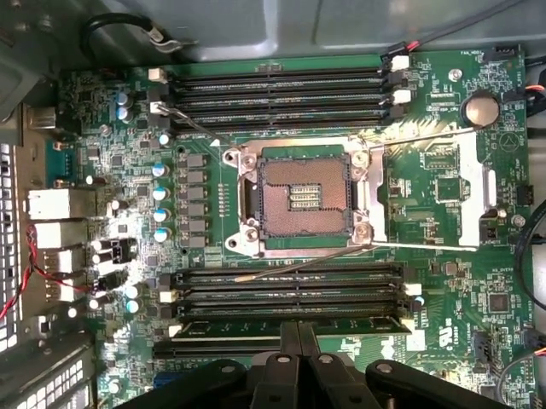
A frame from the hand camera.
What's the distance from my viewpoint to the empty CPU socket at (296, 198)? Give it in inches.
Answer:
8.5 inches
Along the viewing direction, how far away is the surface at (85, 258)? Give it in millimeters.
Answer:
223 millimeters
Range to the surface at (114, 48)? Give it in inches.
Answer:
7.8 inches
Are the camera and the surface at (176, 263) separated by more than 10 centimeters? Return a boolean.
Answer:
true
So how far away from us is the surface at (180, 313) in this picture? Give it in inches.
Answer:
8.1 inches
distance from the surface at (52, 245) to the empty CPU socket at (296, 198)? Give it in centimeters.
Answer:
14.9 centimeters
